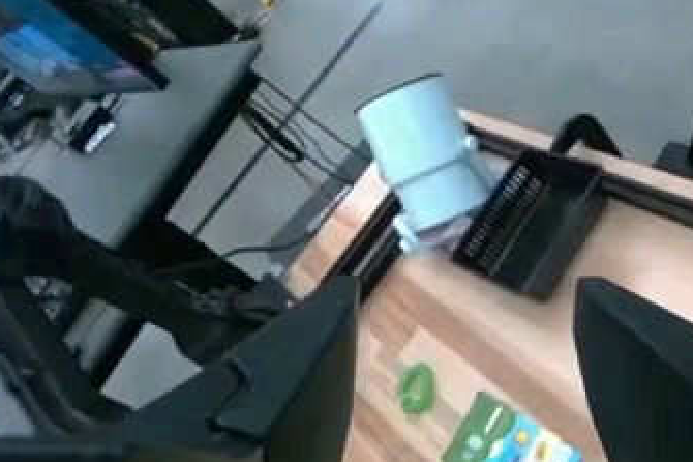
Tell me the width of the white cylinder in the real world. No need to be exact.
10cm
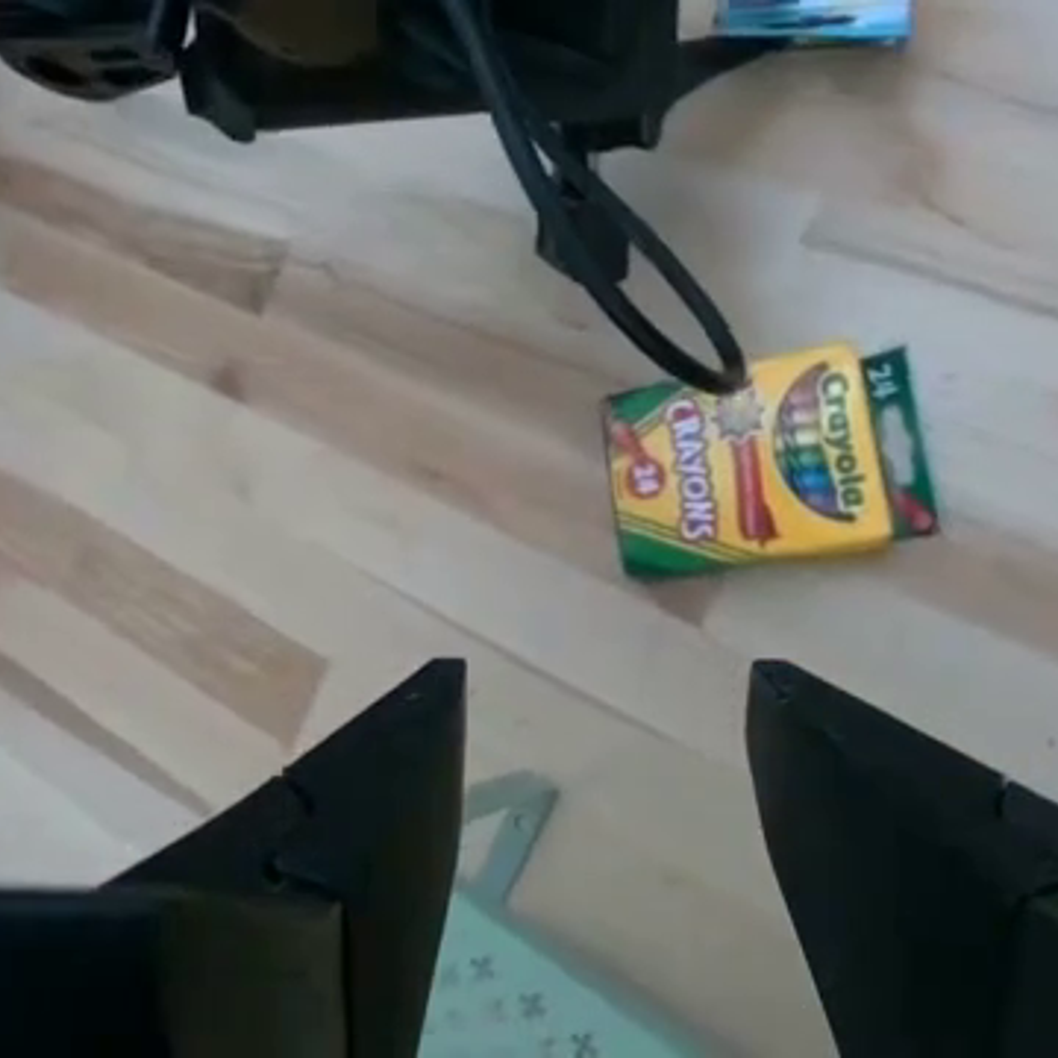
Tell me the width of the yellow-orange crayon box in the real world. No need to be exact.
6cm
